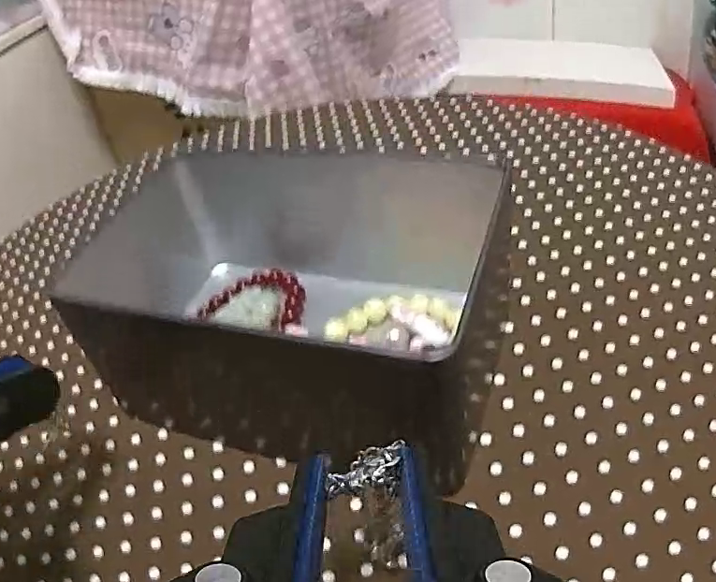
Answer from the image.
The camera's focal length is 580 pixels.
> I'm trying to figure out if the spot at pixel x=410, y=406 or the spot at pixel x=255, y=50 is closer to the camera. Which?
the spot at pixel x=410, y=406
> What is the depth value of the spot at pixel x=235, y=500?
0.190 m
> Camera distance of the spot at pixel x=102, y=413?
0.230 m
